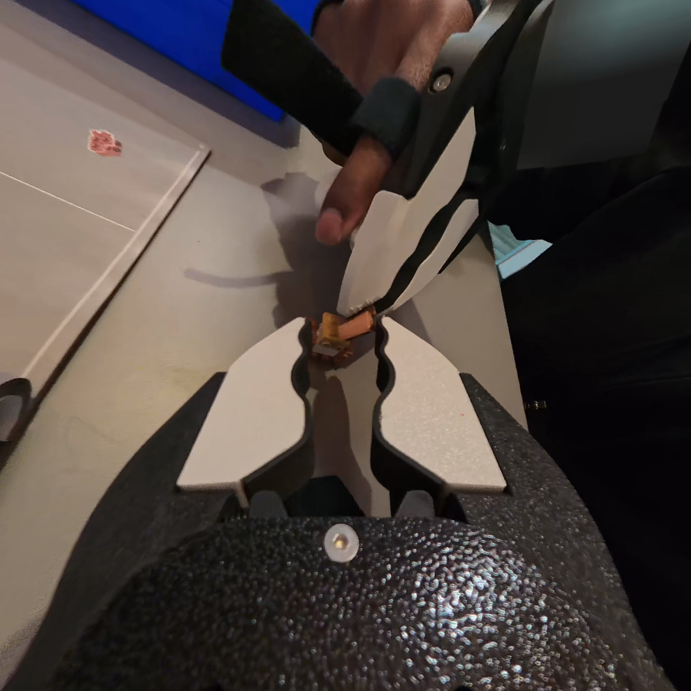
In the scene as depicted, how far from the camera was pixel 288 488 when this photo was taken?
0.07 m

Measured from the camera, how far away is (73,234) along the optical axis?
0.433 ft

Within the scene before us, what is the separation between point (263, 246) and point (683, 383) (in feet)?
0.99

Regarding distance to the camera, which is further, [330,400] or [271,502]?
[330,400]

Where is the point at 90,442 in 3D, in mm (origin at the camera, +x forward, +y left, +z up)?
(109, 96, -37)

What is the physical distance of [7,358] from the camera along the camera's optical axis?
10.2 cm

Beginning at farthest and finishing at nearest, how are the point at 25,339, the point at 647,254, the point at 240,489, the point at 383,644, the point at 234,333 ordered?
the point at 647,254
the point at 234,333
the point at 25,339
the point at 240,489
the point at 383,644

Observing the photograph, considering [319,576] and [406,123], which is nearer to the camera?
[319,576]

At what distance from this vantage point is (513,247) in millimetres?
2661

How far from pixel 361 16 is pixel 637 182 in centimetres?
31.4

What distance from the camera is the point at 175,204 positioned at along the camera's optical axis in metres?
0.17

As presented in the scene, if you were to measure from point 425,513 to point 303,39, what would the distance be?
144 millimetres

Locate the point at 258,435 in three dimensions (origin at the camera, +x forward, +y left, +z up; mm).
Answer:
(72, 21, -22)

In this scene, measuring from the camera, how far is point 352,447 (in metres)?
0.17

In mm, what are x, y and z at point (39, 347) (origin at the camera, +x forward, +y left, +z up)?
(108, 114, -1)

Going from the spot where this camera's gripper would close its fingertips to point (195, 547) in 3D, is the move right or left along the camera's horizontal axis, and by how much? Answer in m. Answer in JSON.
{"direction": "left", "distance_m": 0.024}

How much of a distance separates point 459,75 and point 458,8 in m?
0.04

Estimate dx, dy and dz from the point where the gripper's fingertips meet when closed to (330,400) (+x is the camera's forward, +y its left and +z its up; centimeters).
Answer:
(2.7, 0.8, -4.3)

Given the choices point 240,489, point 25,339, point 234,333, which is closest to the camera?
point 240,489

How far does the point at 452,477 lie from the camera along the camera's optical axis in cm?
6.3

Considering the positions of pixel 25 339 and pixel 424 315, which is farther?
pixel 424 315

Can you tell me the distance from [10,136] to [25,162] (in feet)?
0.05

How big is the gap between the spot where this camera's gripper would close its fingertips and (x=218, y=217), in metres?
0.11

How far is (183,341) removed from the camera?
14.1 cm

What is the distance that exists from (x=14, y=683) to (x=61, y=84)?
25.2 cm

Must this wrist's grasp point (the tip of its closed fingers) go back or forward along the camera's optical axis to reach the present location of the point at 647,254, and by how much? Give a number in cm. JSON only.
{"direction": "forward", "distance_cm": 10.3}

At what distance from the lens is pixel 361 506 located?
154 millimetres
